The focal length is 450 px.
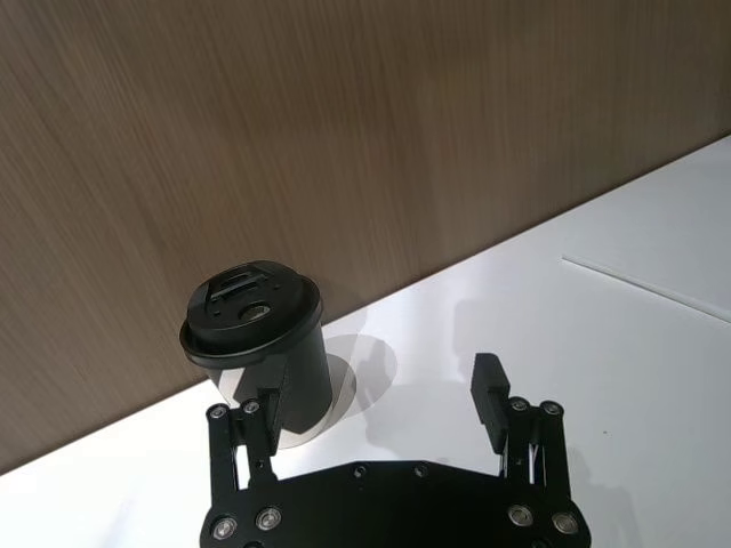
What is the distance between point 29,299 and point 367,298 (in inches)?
10.40

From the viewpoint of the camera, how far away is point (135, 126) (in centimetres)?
29.3

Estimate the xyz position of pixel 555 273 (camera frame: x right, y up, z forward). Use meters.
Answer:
(0.177, 0.003, 0.414)

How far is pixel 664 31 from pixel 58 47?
0.559m

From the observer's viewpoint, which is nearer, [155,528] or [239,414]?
[239,414]

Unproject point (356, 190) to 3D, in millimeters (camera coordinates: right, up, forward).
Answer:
(-6, 73, 384)

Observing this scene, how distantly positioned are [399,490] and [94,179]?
28.3 cm

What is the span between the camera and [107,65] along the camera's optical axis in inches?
10.77

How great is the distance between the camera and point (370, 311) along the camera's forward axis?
419 millimetres

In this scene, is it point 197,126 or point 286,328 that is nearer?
point 286,328

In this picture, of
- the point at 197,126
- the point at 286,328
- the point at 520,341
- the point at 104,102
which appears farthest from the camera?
the point at 520,341

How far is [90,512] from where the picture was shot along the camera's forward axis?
28.7cm

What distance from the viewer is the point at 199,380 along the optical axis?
381 millimetres

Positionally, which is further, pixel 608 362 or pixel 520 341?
pixel 520 341

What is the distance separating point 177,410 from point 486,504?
12.06 inches

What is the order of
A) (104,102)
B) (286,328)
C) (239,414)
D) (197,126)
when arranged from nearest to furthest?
(239,414) → (286,328) → (104,102) → (197,126)

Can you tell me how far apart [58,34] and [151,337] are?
21.0cm

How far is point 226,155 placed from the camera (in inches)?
12.81

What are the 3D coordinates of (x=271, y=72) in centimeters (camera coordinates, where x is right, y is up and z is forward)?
(-6.6, 14.5, 31.8)

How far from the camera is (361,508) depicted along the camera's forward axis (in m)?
0.115

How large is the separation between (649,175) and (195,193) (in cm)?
53.7

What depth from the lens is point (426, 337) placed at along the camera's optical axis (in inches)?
14.54

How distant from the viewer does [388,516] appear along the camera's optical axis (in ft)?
0.370
